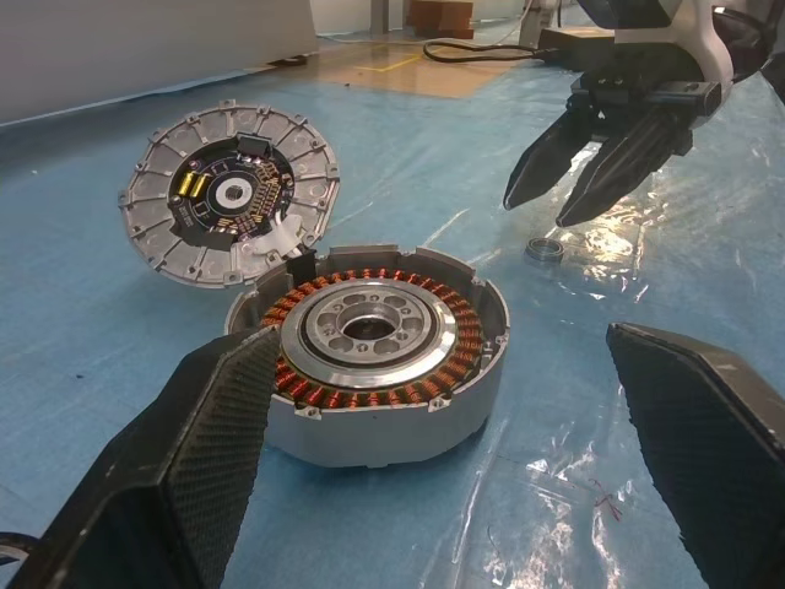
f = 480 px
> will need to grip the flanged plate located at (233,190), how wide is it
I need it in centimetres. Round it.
9 centimetres
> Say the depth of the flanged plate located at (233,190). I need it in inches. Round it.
8 inches
